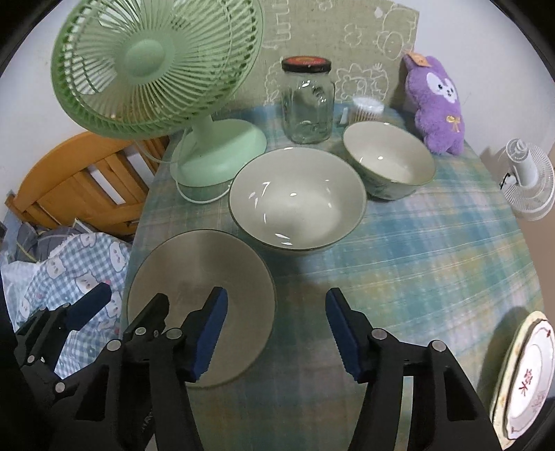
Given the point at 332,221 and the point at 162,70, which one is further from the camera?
the point at 332,221

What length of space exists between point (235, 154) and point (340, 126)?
0.675 ft

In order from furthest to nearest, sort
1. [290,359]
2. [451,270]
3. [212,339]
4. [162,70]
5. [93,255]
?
1. [93,255]
2. [451,270]
3. [290,359]
4. [162,70]
5. [212,339]

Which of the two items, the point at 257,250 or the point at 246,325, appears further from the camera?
the point at 257,250

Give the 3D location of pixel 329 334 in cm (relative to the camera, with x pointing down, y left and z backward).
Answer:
(9.4, -5.2, -18.9)

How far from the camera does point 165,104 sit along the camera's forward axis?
5.95 inches

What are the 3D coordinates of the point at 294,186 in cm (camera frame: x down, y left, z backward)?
(-5.6, -2.0, -23.2)

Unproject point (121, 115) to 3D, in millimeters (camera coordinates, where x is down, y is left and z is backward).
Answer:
(-118, 148, -140)

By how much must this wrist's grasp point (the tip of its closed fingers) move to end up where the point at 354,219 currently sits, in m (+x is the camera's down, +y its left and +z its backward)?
(-0.052, -0.067, -0.048)

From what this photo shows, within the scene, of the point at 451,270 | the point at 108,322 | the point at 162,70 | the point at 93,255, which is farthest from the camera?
the point at 93,255

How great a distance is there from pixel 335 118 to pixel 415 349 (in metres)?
0.42

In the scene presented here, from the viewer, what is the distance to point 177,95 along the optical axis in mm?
149

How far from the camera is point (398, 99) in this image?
356 millimetres

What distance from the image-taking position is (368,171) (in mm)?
200

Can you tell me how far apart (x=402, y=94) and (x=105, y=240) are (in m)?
0.95

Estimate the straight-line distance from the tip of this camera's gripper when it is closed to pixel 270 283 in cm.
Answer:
1.9

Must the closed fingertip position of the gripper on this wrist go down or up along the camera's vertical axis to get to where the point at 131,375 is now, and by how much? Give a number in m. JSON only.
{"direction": "down", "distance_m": 0.018}

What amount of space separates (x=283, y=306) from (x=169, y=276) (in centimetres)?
11.4

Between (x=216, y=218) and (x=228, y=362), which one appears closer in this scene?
(x=228, y=362)

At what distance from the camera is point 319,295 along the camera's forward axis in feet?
0.69

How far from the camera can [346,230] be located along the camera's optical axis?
0.17 m

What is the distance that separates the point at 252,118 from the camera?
0.38 m

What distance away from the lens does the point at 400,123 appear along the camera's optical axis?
1.170ft

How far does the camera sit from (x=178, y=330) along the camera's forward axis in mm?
76

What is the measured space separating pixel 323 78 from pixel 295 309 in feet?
0.97

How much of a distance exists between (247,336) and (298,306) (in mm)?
81

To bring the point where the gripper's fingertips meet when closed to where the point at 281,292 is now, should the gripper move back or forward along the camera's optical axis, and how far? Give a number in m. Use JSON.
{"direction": "forward", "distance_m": 0.086}
